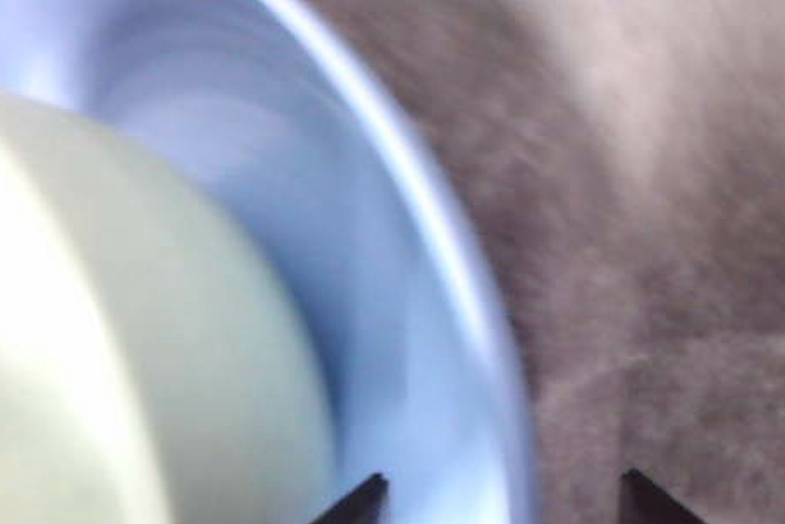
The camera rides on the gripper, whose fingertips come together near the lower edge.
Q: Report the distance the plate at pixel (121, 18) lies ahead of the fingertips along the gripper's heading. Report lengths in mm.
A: 66 mm ahead.
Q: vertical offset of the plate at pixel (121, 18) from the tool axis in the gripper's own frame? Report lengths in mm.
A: Move 71 mm up.
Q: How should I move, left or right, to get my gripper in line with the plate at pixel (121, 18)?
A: Left, judging by the image.
